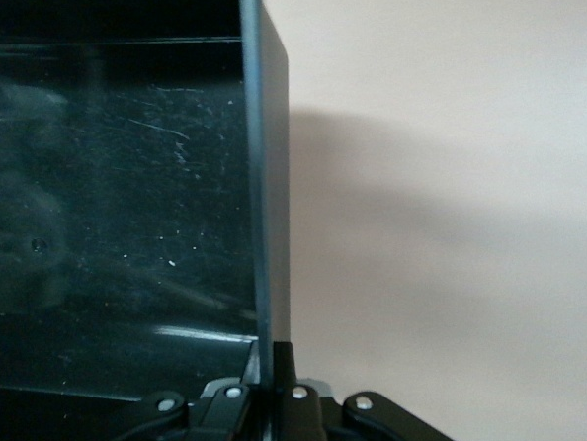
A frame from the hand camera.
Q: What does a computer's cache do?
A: It keeps frequently used data close at hand so the computer can get to it faster.
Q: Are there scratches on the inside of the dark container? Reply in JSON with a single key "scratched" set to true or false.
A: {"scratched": true}
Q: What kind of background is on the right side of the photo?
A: A plain, pale surface
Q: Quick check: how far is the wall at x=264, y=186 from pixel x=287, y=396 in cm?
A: 6.4
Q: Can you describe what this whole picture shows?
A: A dark, glossy bin or box with scratches and specks inside fills the left side of the view. Black gripper parts with round metal fasteners reach in from the bottom edge, seemingly closed around the box's side. The right side is a plain pale surface with a soft shadow across it.
